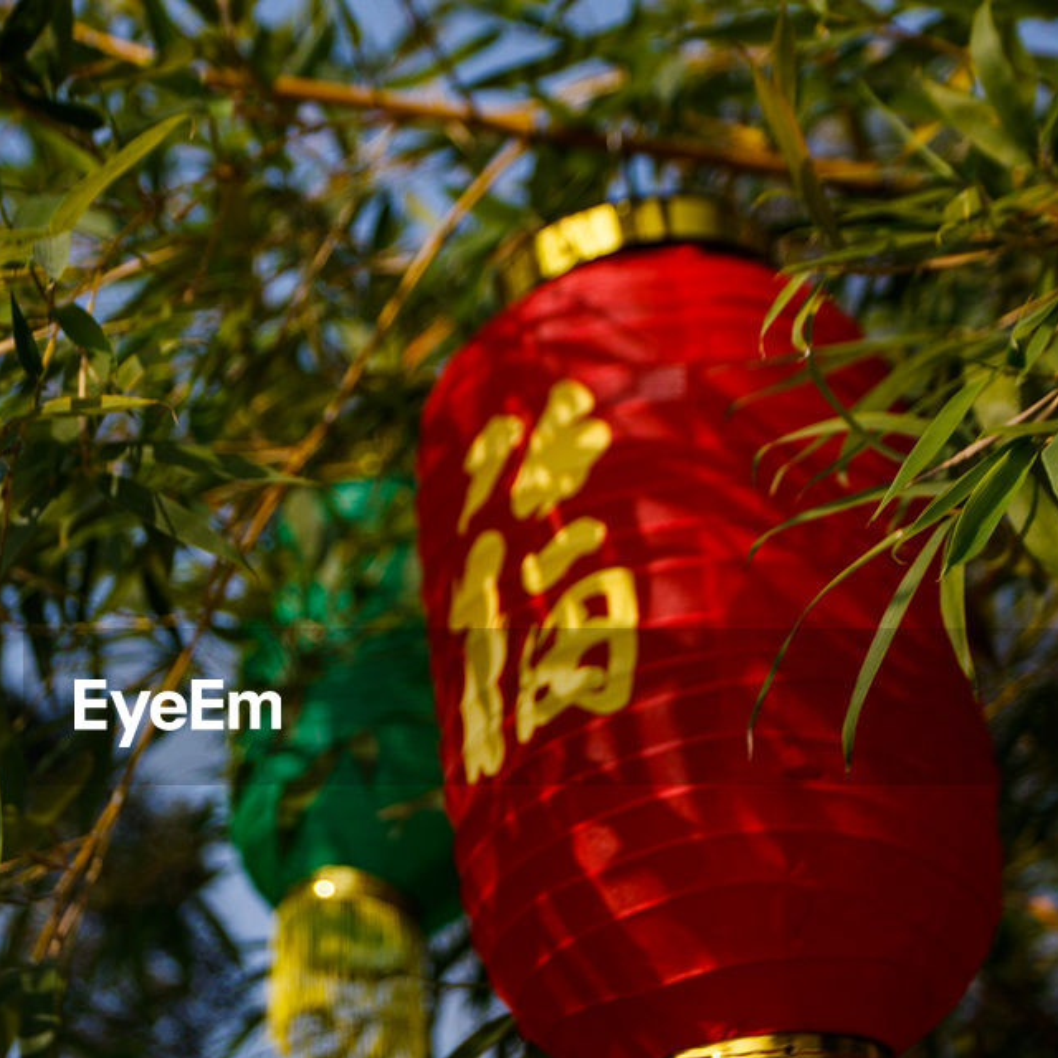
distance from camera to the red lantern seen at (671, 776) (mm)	992
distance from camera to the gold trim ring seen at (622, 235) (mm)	1143
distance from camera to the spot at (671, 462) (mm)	1046
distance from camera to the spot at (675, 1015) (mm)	998
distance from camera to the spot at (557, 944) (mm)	1023
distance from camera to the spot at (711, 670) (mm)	1001
